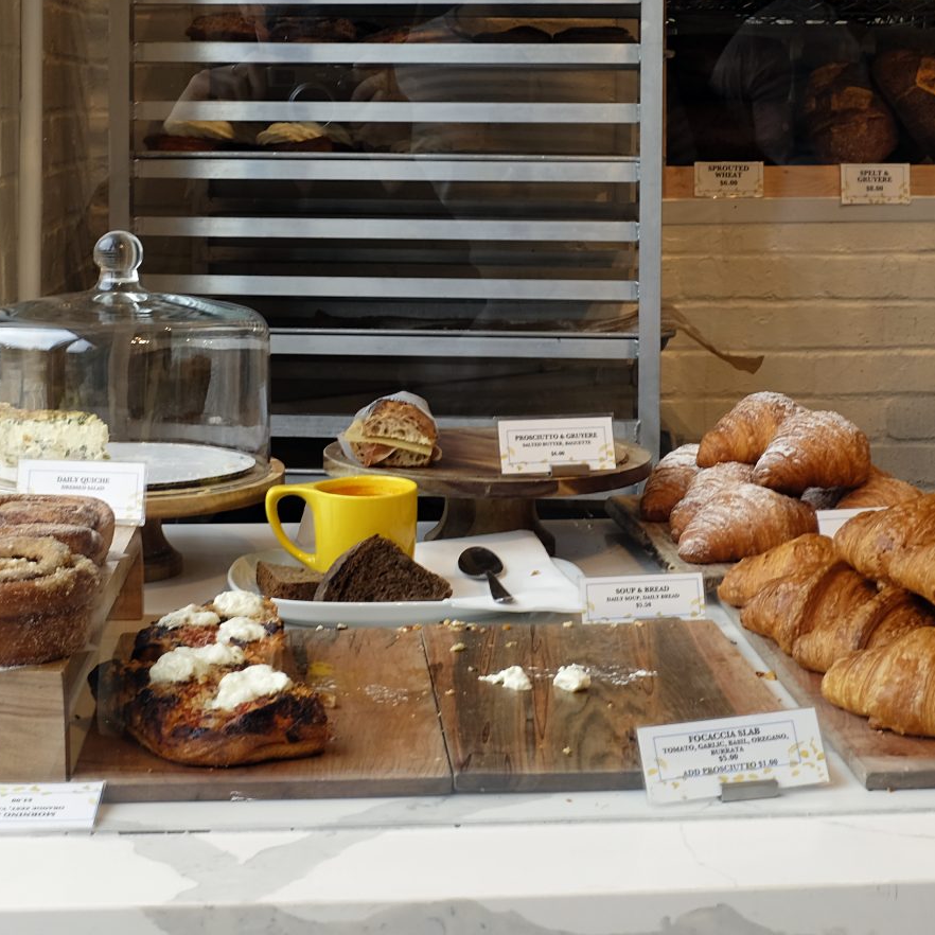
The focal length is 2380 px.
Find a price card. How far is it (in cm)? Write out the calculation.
Pixel: (730, 755)
Endpoints: (642, 764), (822, 746)
Apparent size = √((822 − 642)² + (764 − 746)²) = 181 px
Real size ≈ 12.4 cm
Depth = focal length × real size / apparent size = 2380 × 12.4 / 181 = 163.0 cm
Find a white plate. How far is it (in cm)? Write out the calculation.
Pixel: (376, 610)
Endpoints: (226, 582), (563, 614)
Apparent size = √((563 − 226)² + (614 − 582)²) = 339 px
Real size ≈ 26.6 cm
Depth = focal length × real size / apparent size = 2380 × 26.6 / 339 = 186.7 cm
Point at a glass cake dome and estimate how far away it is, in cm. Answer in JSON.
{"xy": [118, 381], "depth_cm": 184.2}
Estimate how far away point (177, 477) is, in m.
1.833
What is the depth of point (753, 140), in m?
1.888
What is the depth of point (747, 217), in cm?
189.6
